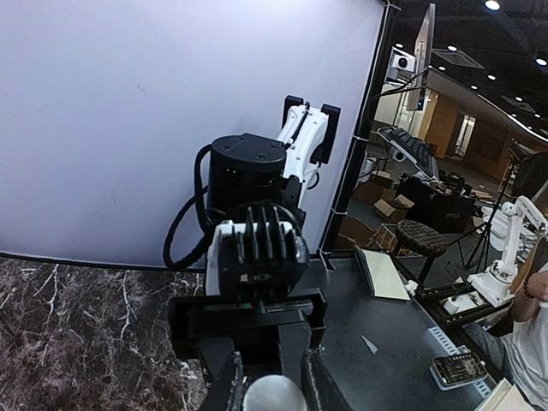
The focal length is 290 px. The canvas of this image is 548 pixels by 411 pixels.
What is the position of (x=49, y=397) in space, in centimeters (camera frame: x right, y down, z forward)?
(-32.8, 28.8, 29.1)

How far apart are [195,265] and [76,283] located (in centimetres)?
29.2

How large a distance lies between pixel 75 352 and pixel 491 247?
14.442ft

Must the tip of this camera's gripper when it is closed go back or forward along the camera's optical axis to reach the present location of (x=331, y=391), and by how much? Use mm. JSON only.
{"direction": "back", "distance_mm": 28}

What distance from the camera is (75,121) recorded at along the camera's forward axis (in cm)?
51.0

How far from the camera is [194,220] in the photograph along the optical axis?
684mm

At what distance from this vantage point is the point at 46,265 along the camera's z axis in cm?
54.0

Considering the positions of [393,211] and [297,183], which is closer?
[297,183]

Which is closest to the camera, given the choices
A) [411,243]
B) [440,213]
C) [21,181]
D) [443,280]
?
[21,181]

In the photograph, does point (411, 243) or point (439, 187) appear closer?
point (411, 243)

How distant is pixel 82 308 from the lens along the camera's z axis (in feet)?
1.55

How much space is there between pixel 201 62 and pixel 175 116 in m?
0.12

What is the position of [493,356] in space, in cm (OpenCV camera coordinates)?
(59.1, 39.1, 53.7)

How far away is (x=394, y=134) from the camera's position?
2.093ft

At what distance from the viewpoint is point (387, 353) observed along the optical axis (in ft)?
1.74

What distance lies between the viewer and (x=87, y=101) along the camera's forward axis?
19.70 inches

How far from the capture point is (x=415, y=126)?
4.00m

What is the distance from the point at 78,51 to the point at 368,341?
0.85m

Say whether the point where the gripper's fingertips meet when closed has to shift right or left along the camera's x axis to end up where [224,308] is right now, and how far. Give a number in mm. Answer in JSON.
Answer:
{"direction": "left", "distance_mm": 28}

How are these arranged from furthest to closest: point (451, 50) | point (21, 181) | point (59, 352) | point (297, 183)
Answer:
point (451, 50)
point (21, 181)
point (59, 352)
point (297, 183)

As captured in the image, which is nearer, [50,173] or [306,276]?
[50,173]

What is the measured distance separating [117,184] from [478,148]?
16.427ft

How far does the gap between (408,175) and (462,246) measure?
3.804 ft

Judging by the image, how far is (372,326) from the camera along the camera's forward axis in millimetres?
602

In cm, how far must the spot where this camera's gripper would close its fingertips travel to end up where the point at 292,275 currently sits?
4.6

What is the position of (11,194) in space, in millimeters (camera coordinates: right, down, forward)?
(-617, -28, 523)

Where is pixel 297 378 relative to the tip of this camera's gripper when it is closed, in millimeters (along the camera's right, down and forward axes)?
(14, 37, 44)
